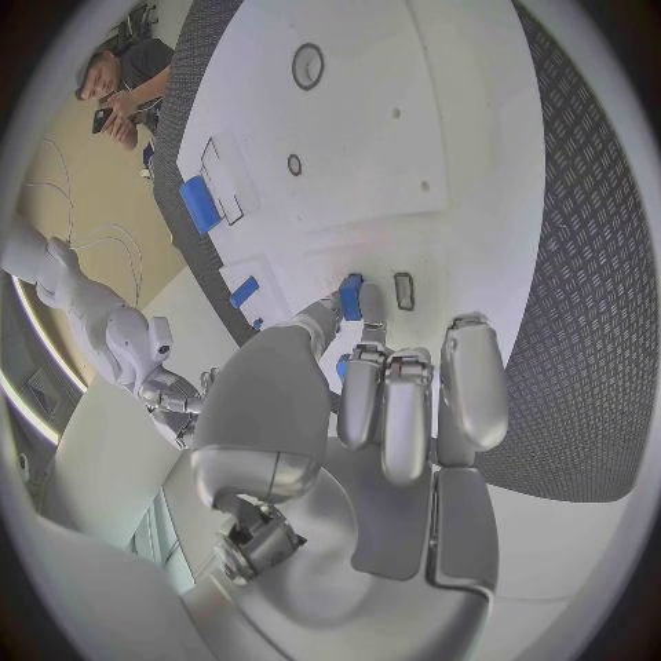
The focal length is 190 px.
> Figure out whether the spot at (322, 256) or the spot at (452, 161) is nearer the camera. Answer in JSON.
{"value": "spot at (452, 161)"}
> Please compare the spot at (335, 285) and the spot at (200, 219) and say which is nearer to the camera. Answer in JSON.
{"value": "spot at (335, 285)"}
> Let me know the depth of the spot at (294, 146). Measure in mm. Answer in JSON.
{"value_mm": 96}
